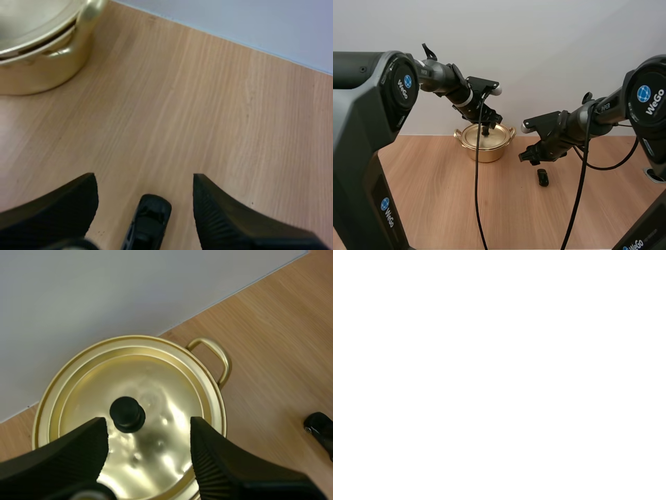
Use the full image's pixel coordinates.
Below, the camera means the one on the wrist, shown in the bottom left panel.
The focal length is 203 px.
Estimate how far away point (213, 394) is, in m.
0.190
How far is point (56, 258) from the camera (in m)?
0.136
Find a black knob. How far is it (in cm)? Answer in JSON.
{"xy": [127, 414], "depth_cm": 15.8}
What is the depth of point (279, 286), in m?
0.338
